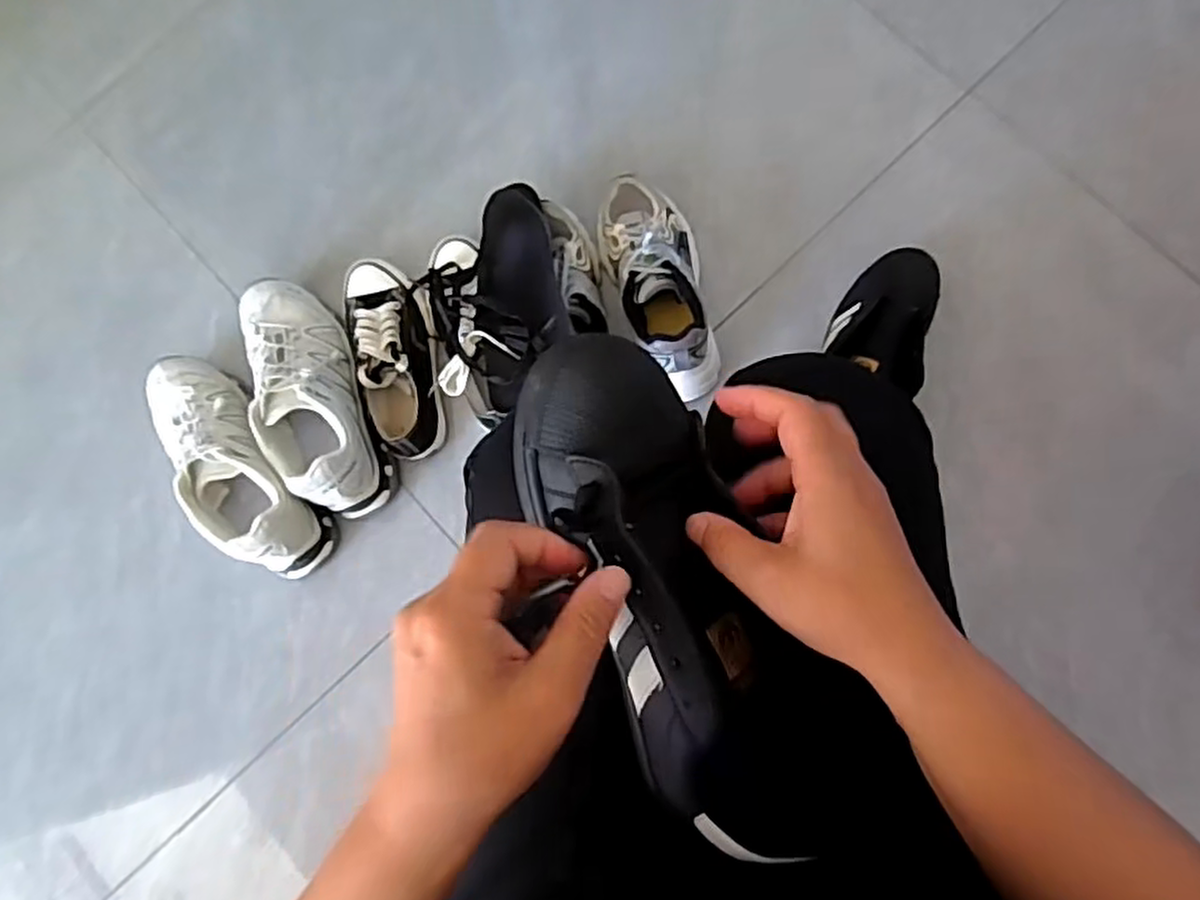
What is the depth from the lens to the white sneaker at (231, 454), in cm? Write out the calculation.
Edge pixels: (155, 363), (304, 577)
Real size parallel to the image plane ≈ 28.3 cm
Size in pixels = sqrt((304 - 155)^2 + (577 - 363)^2) = 261 px
Focal length ≈ 730 px
Depth = focal length * real size / size in pixels = 730 * 28.3 / 261 = 79.2 cm
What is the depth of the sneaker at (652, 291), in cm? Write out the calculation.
Edge pixels: (616, 178), (711, 398)
Real size parallel to the image plane ≈ 26.0 cm
Size in pixels = sqrt((711 - 616)^2 + (398 - 178)^2) = 240 px
Depth = focal length * real size / size in pixels = 730 * 26.0 / 240 = 79.1 cm
